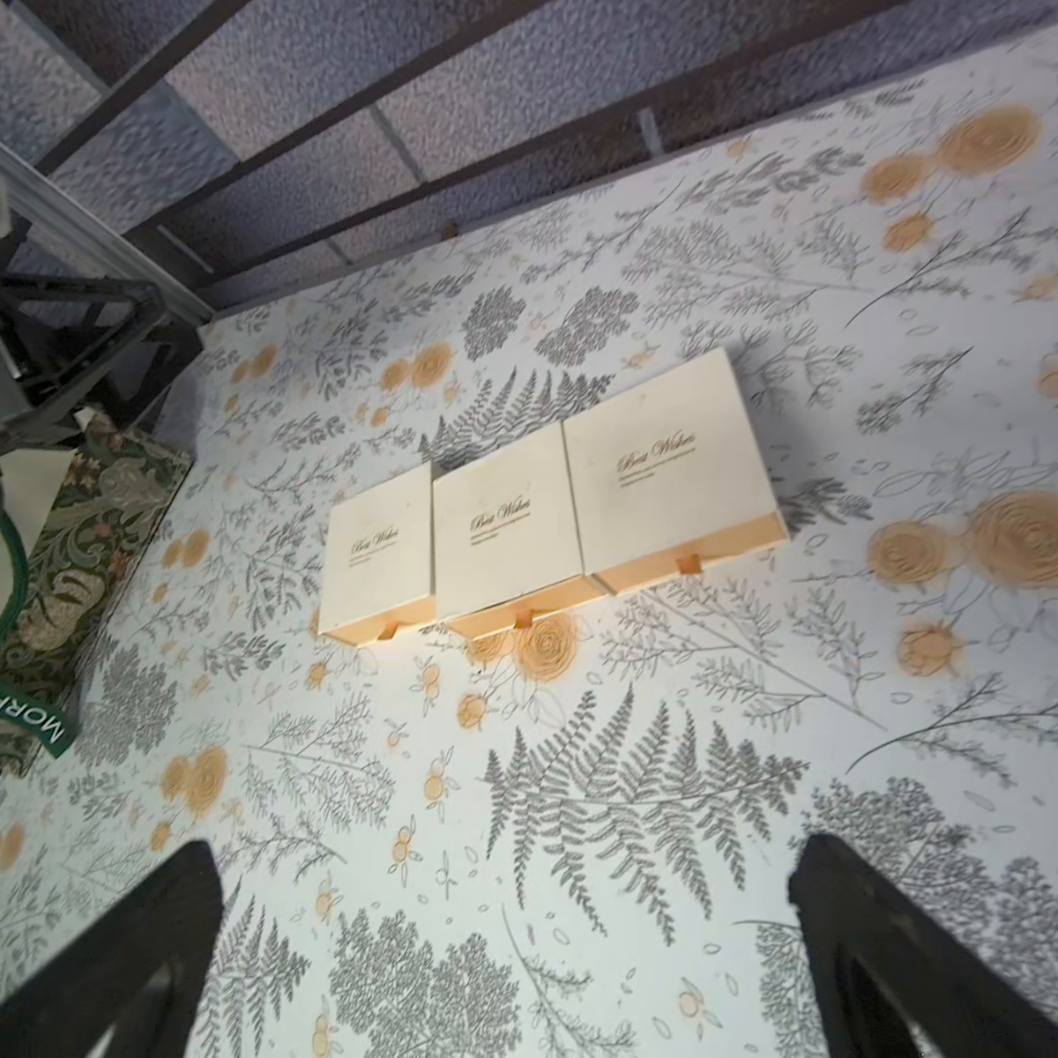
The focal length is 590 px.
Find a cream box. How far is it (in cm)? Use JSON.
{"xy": [674, 497], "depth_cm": 28.0}
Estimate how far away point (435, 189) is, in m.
0.553
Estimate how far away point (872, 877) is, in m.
0.083
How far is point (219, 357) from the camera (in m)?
0.703
